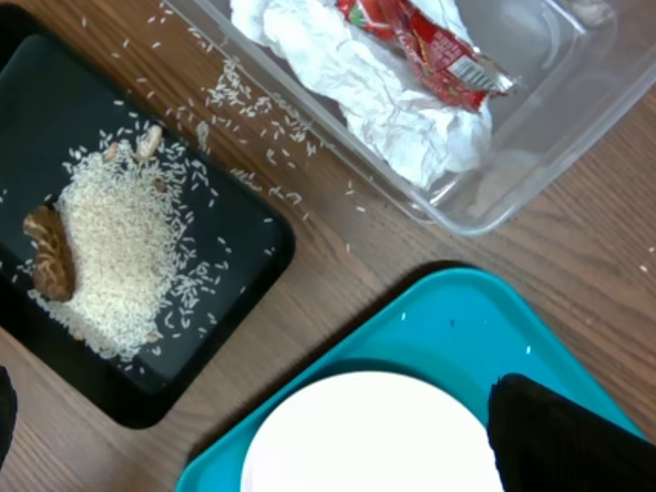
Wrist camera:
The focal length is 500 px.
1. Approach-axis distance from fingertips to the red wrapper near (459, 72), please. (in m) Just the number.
0.238
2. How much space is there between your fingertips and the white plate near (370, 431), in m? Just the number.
0.304
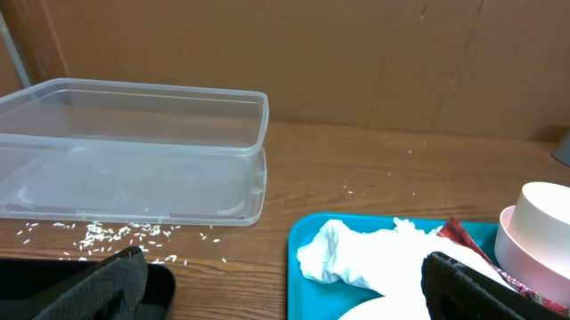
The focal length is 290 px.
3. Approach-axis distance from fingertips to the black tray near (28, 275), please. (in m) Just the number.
0.101
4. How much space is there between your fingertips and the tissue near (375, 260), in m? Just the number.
0.196
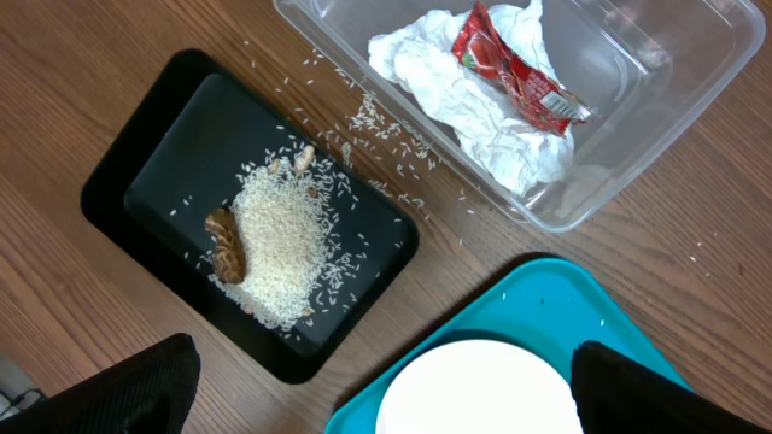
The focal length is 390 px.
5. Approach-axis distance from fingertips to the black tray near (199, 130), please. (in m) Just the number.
0.303
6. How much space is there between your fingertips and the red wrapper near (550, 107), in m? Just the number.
0.268
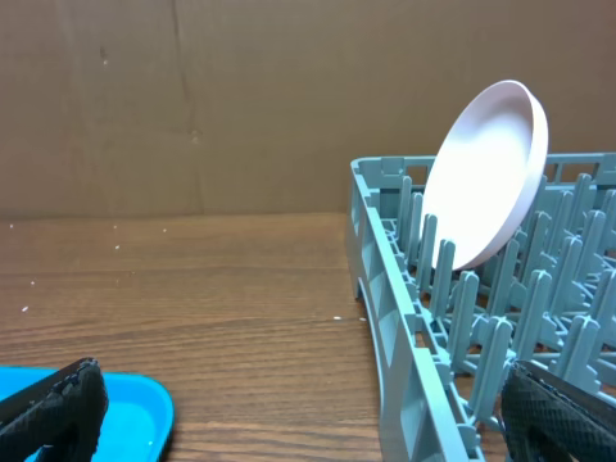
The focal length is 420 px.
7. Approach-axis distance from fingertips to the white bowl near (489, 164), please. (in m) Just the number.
0.334
